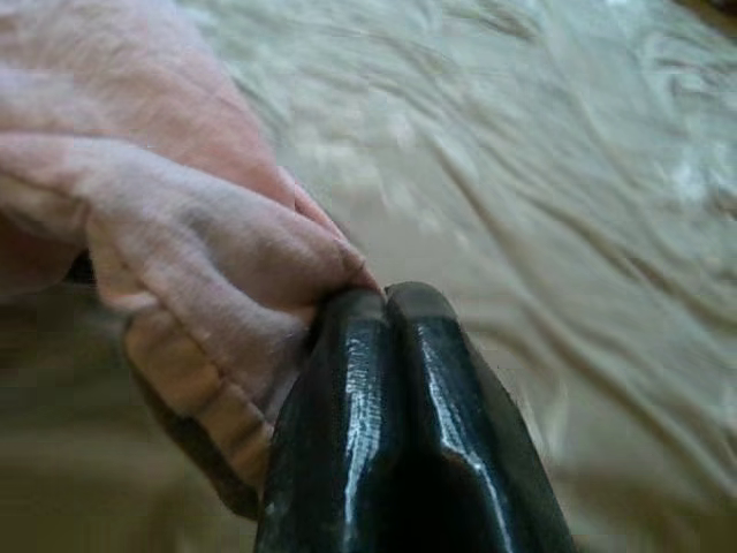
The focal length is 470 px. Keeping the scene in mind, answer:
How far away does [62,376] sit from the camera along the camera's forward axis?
18.5cm

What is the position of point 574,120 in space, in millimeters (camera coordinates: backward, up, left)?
(-436, 143, -200)

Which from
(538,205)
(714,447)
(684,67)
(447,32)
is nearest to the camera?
(714,447)

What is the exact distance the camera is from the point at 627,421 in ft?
0.87

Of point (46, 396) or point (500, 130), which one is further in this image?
point (500, 130)

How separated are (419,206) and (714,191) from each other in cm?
33.1

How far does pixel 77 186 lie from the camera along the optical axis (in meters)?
0.07

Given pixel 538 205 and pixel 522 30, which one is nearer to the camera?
pixel 538 205

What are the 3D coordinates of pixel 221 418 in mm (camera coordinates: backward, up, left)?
(-70, -23, 22)

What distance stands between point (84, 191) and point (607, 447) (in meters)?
0.28

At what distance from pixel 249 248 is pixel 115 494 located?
0.15 meters

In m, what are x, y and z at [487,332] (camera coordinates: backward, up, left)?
(-0.266, -0.036, -0.071)

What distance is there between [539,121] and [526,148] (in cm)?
5.0

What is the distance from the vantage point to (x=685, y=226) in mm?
389

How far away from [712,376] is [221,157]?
34.5 cm

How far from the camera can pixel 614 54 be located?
1.798 ft

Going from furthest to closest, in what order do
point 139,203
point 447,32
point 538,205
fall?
point 447,32, point 538,205, point 139,203

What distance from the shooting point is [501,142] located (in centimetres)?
37.7

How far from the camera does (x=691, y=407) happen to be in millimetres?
283

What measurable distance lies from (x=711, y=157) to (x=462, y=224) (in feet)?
1.18

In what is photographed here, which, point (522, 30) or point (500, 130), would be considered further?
point (522, 30)

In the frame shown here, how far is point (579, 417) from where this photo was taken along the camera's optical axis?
25.8 centimetres

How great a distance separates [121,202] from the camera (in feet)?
0.23
